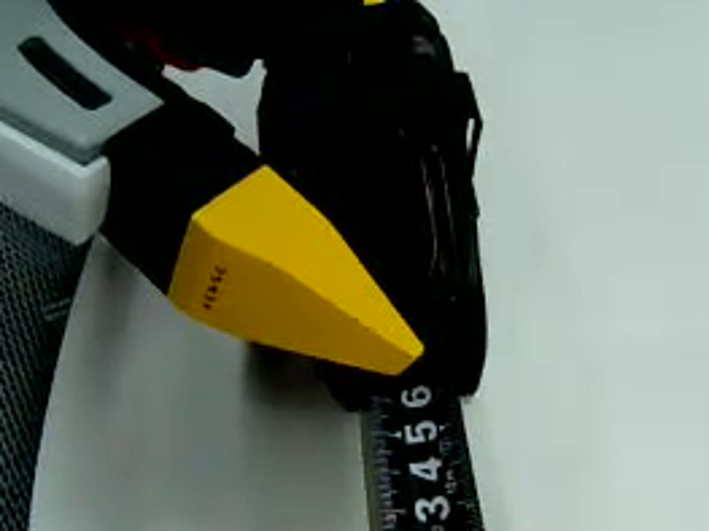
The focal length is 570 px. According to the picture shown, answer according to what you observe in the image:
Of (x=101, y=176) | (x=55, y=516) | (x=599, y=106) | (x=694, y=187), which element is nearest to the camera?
(x=101, y=176)

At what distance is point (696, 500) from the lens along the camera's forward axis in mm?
120

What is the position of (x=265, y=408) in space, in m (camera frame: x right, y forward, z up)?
(-0.027, 0.166, -0.042)

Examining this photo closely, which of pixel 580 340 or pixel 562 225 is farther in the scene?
pixel 562 225

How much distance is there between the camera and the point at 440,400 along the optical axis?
13.7 cm

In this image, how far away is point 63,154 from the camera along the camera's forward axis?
3.66 inches

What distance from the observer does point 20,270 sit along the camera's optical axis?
218mm

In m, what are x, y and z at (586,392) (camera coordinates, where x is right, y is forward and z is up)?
(0.064, 0.147, -0.035)

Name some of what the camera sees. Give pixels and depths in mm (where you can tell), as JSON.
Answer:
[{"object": "blade", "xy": [424, 502], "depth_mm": 113}, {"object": "tape measure", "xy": [394, 154]}]

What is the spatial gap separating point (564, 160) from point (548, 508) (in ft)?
0.430

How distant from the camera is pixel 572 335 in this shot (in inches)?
6.25

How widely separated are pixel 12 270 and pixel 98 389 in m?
0.079

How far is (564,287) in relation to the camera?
17.0 centimetres

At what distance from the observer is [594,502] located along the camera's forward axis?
0.418 feet

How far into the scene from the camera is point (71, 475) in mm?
163

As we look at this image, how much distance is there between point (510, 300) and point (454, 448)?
0.198 feet

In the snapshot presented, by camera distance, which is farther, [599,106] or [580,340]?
[599,106]

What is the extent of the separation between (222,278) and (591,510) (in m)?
0.105
